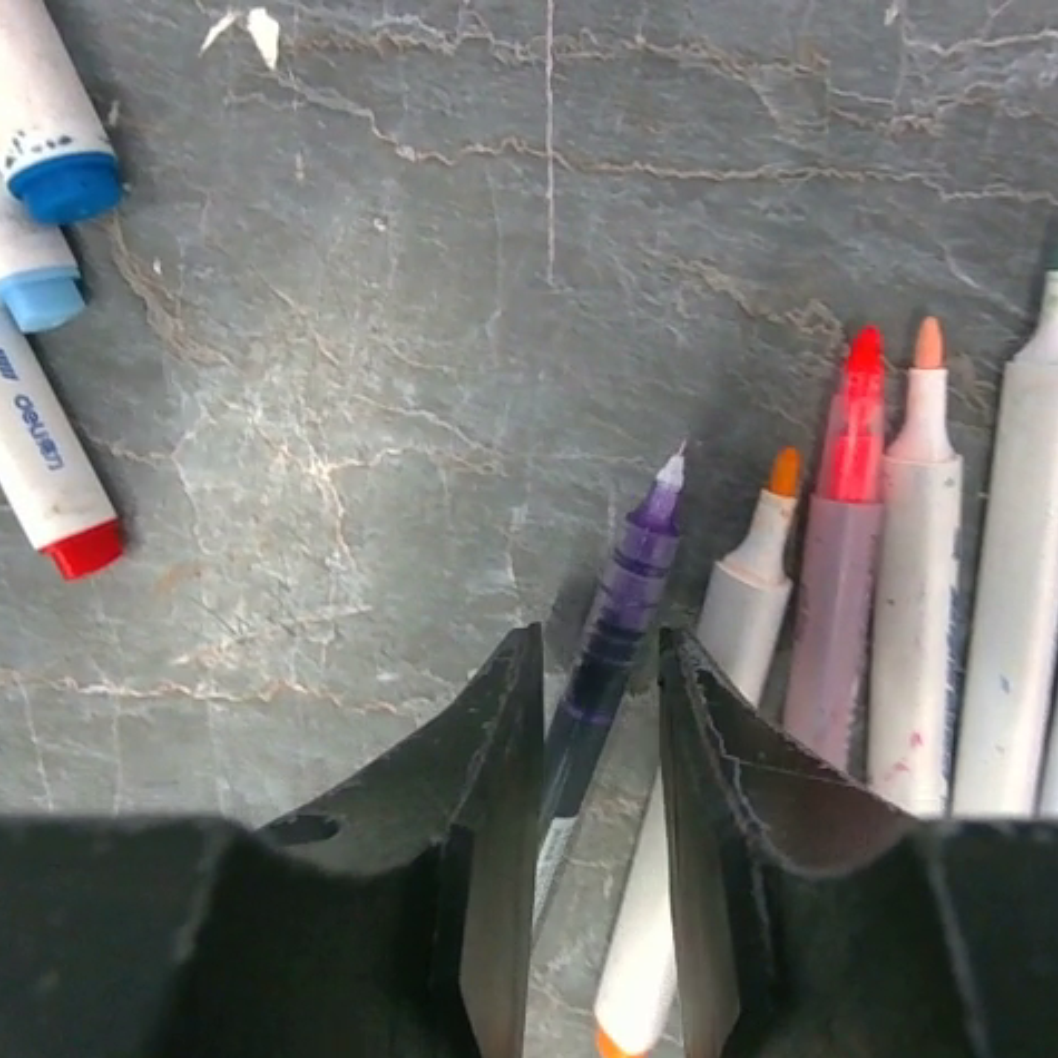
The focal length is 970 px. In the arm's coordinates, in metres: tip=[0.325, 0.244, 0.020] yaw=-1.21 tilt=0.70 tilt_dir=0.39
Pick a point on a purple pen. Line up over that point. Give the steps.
Purple pen: pixel (627, 602)
Spot straight below the gripper: (602, 644)
Offset right in the picture ≈ 0.003 m
Offset up in the picture ≈ 0.006 m
Picture right, in the arm's axes = (cos(yaw), sin(yaw)) = (cos(-1.21), sin(-1.21)) = (0.353, -0.936)
Picture up, in the arm's axes = (-sin(yaw), cos(yaw)) = (0.936, 0.353)
Move = offset right * picture right + offset up * picture up = 0.003 * (0.353, -0.936) + 0.006 * (0.936, 0.353) = (0.007, -0.001) m
New position = tip + move = (0.325, 0.244) + (0.007, -0.001) = (0.332, 0.243) m
Length of the move = sqrt(0.007^2 + (-0.001)^2) = 0.007 m
Lined up before moving (within 0.02 m)? 0.007 < 0.02, so yes
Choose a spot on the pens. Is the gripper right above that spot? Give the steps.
Pens: pixel (1032, 557)
Spot straight below the gripper: (602, 644)
Offset right in the picture ≈ 0.065 m
Offset up in the picture ≈ 0.014 m
Picture right, in the arm's axes = (cos(yaw), sin(yaw)) = (cos(-1.21), sin(-1.21)) = (0.353, -0.936)
Picture up, in the arm's axes = (-sin(yaw), cos(yaw)) = (0.936, 0.353)
Move = offset right * picture right + offset up * picture up = 0.065 * (0.353, -0.936) + 0.014 * (0.936, 0.353) = (0.036, -0.056) m
New position = tip + move = (0.325, 0.244) + (0.036, -0.056) = (0.361, 0.188) m
Length of the move = sqrt(0.036^2 + (-0.056)^2) = 0.067 m
Lined up (within 0.02 m)? 0.067 >= 0.02, so no
